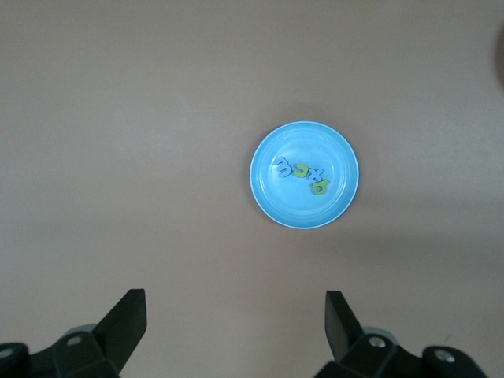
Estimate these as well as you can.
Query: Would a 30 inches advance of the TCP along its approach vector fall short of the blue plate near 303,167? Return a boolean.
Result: false
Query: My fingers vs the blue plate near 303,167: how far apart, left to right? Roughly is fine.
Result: That's 0.10 metres right.
